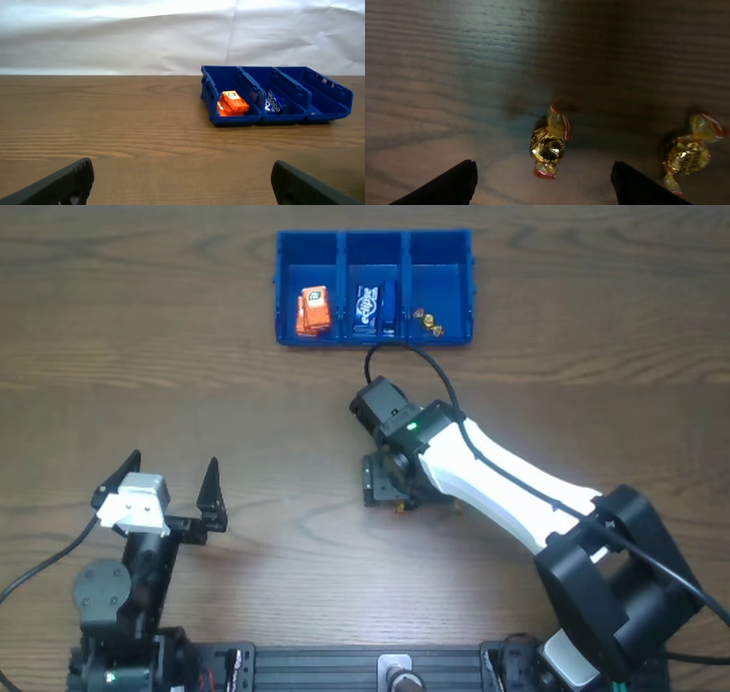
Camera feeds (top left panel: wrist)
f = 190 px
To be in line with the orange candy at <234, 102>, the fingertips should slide 0.099 m right.
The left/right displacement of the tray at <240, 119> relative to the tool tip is 0.108 m right.
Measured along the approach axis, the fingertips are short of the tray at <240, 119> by 0.257 m.
